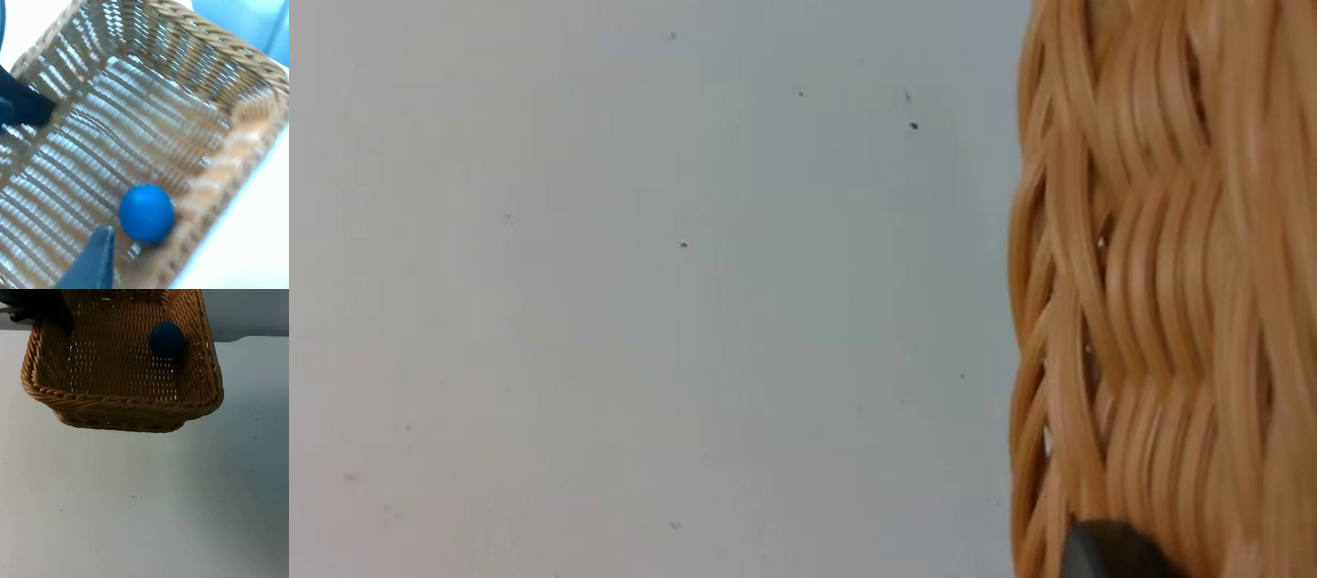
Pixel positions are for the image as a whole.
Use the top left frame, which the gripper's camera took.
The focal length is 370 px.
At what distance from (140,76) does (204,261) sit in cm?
24.4

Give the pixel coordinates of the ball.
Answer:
(146, 212)

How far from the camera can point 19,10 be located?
1.816 feet

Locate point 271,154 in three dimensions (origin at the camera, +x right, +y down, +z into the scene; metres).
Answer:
(0.160, 0.013, 0.471)

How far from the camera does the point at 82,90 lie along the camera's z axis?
1.565 ft

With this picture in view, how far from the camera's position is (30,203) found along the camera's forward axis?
0.433 meters

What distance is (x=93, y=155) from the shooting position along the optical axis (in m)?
0.451

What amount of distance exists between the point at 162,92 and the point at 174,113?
1.29 inches

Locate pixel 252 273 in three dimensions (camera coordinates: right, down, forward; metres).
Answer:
(0.122, 0.145, 0.419)

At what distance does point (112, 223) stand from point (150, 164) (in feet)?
0.275

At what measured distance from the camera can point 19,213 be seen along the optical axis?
1.408 ft

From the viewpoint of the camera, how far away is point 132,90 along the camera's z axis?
47.8 centimetres

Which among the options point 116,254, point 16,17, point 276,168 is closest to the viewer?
point 116,254

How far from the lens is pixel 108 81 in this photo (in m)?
0.483

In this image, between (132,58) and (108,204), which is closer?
(108,204)

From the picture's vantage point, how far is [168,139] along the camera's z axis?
45.3 cm

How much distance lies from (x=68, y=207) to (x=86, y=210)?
21mm
